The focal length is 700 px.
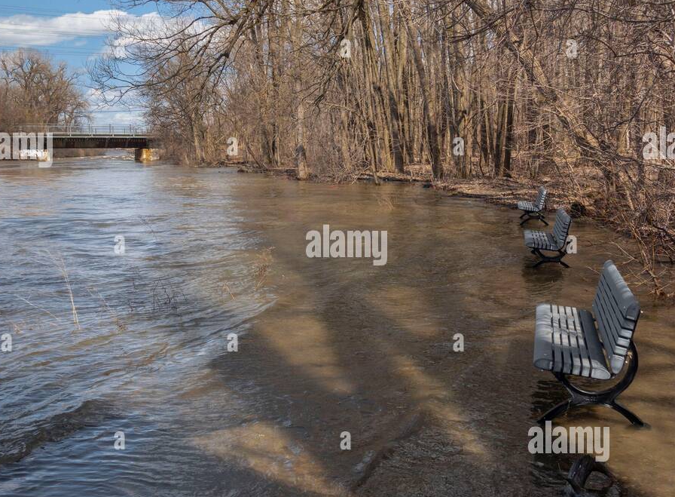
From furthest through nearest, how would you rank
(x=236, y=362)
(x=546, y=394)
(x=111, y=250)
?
(x=111, y=250) > (x=236, y=362) > (x=546, y=394)

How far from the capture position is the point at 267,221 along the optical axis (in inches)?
781

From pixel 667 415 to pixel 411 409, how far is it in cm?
205

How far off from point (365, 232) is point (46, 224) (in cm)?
977

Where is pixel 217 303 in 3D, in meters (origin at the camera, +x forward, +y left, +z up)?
(10.24, 1.75, -0.80)

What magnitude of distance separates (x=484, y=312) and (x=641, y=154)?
323 cm

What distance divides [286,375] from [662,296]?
5578mm

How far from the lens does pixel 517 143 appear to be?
2483 centimetres

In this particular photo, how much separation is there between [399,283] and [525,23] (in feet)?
18.0

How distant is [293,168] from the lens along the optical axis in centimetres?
4170

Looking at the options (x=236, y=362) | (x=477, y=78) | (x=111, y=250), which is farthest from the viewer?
(x=477, y=78)

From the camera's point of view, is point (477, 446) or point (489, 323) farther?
point (489, 323)

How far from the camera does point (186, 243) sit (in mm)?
16044

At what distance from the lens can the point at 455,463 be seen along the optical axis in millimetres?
4844

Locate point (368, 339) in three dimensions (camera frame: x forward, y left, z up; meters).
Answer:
(8.03, -0.35, -1.04)

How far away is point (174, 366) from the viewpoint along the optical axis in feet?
24.3

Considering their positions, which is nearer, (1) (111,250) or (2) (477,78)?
(1) (111,250)

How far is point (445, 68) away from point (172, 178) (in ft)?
74.1

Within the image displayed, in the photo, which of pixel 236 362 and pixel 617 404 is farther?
pixel 236 362

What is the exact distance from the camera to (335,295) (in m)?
10.3

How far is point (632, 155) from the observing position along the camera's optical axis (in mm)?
10088

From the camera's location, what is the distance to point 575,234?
15.4 m

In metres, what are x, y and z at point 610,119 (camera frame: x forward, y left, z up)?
(11.10, -4.29, 2.02)
